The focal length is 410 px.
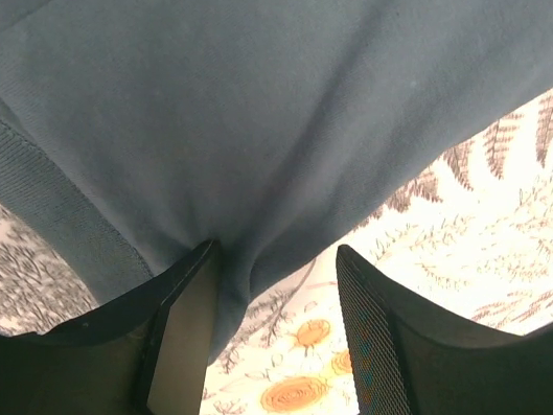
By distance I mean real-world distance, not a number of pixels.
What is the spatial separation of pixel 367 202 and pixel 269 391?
132mm

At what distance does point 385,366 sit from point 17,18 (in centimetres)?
11.3

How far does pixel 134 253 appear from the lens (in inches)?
5.68

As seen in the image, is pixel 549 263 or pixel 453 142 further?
pixel 549 263

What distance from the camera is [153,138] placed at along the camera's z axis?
120 millimetres

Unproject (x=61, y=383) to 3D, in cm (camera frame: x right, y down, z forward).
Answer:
(-2.6, 2.1, 5.0)

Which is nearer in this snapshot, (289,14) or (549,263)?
(289,14)

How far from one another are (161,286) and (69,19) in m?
0.07

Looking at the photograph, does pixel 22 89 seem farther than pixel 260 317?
No

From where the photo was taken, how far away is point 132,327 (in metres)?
0.07

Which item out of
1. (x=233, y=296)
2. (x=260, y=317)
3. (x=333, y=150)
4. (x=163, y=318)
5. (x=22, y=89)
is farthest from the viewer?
(x=260, y=317)

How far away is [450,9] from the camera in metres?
0.11

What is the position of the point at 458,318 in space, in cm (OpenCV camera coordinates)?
(3.6, 2.2, 8.2)

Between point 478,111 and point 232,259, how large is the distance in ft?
0.33

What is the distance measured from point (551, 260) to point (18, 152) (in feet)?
0.76

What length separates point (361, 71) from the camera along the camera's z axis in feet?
0.39

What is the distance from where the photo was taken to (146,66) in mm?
107

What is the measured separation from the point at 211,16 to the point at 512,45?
9.1cm

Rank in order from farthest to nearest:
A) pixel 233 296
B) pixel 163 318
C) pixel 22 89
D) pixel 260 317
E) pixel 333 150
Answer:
pixel 260 317, pixel 233 296, pixel 333 150, pixel 22 89, pixel 163 318

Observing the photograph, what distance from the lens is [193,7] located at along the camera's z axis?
10.0 centimetres

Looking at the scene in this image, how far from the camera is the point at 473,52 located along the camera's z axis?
0.12m

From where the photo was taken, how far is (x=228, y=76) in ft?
0.37

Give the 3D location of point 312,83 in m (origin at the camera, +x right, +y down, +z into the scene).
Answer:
(0.010, -0.036, 0.118)
